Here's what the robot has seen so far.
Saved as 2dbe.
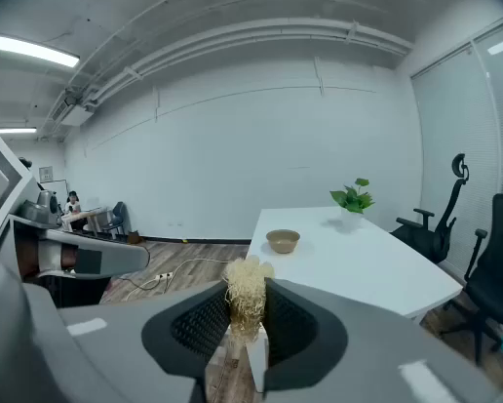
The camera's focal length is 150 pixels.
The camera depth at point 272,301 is 0.08m.
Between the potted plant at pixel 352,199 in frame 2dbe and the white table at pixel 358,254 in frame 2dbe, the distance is 0.25m.
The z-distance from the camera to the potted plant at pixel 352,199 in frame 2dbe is 0.54m.
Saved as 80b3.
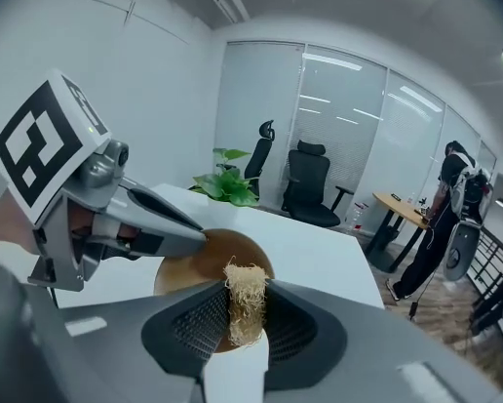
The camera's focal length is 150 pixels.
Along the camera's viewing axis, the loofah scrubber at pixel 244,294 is 0.08m out.
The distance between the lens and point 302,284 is 0.29m.
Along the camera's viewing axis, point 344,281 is 0.30m out.
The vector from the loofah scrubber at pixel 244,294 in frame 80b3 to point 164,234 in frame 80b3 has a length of 0.07m.
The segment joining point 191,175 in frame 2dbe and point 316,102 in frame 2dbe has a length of 1.91m.
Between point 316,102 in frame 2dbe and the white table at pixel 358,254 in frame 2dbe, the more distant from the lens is point 316,102 in frame 2dbe.
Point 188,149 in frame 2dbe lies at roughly 1.90m from the camera.
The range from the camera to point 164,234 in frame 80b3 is 0.10m.
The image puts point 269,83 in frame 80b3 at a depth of 1.61m.
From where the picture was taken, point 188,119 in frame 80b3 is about 1.60m away.
